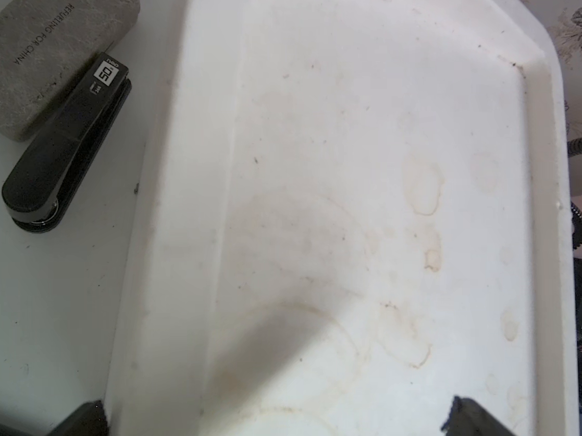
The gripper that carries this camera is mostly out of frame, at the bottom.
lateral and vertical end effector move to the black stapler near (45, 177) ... Left 17 centimeters, then up 0 centimeters.
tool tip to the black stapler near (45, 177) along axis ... 18 centimeters.
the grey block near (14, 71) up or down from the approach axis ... Up.
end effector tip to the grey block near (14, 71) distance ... 32 centimeters.
